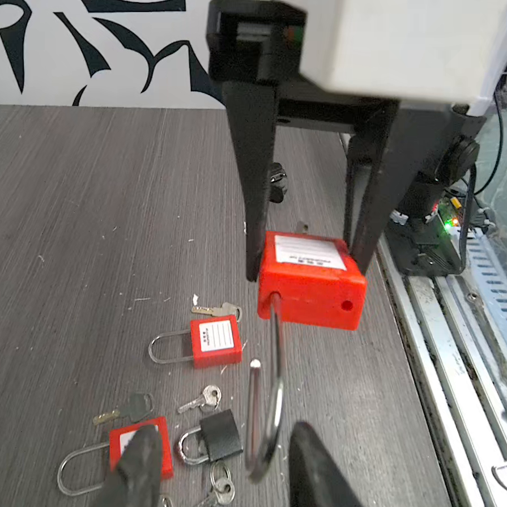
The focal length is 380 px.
Q1. From the viewpoint of someone facing the lens, which side is the small silver key at [225, 309] on when compared to the red padlock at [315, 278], right or left?
A1. Right

Q2. Which way should the wrist shift in the image, right or left, to go from hovering above the red padlock to hovering above the small silver key at [225, 309]?
A2. Left

Q3. Suppose you list the objects from nearest to farthest relative to the camera. Is the small silver key at [225, 309] listed earlier than the red padlock?
A3. No

Q4. If depth is the z coordinate along the optical axis, pointing away from the lens, is the depth of the red padlock higher than that of the small silver key at [225, 309]?
A4. No

